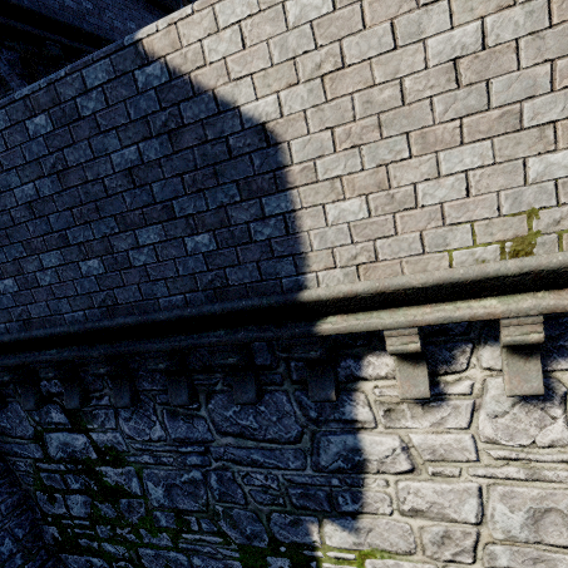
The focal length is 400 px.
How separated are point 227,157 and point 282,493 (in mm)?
4224

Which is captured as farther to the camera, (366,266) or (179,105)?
(179,105)

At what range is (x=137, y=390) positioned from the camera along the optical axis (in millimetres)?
5682

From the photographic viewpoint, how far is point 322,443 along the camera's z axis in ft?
15.5

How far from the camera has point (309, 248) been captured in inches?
144

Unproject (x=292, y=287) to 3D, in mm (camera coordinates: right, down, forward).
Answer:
(93, 53, 3824)

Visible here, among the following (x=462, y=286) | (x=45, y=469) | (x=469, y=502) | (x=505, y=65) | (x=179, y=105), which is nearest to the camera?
(x=505, y=65)

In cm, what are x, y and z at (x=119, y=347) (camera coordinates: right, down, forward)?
(-201, 81, 500)

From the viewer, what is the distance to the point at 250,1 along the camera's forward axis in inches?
133

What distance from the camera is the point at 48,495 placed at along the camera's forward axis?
7.33 m

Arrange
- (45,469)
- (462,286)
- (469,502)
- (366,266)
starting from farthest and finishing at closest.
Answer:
(45,469) > (469,502) > (366,266) > (462,286)

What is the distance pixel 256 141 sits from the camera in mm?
3625

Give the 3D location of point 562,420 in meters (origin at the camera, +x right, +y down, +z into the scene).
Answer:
(2.69, 1.32, 3.61)

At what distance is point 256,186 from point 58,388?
4902 mm

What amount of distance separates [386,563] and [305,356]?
10.4ft

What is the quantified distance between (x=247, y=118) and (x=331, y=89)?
2.48ft

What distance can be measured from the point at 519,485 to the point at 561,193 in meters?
3.01

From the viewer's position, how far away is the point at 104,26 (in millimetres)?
11276

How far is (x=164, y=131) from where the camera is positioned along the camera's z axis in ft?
12.9

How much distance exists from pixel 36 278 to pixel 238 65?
3543 millimetres

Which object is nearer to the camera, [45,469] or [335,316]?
[335,316]

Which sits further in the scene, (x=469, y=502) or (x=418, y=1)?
(x=469, y=502)

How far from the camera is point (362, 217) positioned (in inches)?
135
